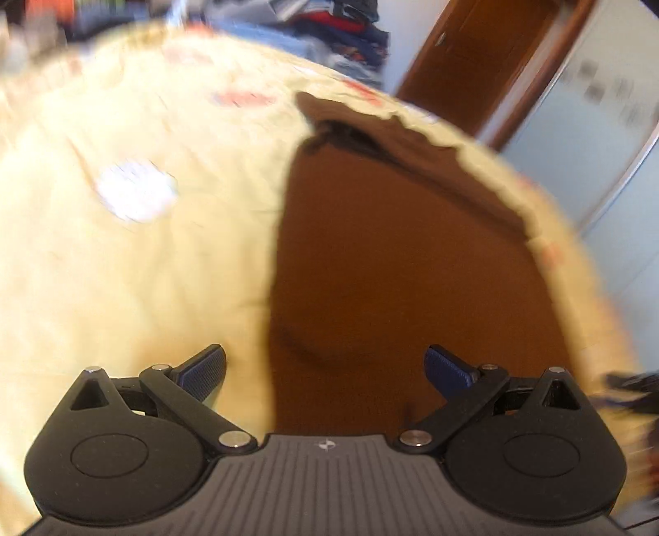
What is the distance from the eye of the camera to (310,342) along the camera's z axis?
161 mm

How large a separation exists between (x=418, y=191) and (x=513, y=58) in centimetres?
274.1

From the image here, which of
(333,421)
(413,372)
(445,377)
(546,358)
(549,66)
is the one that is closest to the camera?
(445,377)

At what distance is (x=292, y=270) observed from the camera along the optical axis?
18.9 centimetres

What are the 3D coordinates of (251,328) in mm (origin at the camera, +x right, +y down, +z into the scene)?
(-38, 28, 153)

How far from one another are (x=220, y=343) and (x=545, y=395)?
0.136 m

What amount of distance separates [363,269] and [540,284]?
298 millimetres

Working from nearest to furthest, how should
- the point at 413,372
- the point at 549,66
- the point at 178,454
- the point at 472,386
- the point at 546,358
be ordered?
the point at 178,454, the point at 472,386, the point at 413,372, the point at 546,358, the point at 549,66

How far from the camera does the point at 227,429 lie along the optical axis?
0.203 ft

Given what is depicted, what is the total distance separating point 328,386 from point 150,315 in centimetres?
9.6

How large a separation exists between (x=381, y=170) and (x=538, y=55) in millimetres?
2825

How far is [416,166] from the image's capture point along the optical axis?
14.87 inches

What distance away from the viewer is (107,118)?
0.684 feet

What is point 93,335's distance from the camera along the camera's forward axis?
112mm

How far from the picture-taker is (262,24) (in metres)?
1.345

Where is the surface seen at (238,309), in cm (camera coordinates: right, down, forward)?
(-4.6, 1.9, 15.7)

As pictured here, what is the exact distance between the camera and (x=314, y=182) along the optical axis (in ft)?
0.861

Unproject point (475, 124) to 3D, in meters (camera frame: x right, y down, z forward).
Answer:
(1.360, -1.362, 2.336)

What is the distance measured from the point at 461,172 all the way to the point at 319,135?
291 millimetres

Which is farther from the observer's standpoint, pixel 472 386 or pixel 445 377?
pixel 445 377

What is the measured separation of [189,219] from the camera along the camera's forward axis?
0.595 ft

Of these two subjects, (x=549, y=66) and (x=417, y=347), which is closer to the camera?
(x=417, y=347)

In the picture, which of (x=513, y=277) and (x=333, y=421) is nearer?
(x=333, y=421)
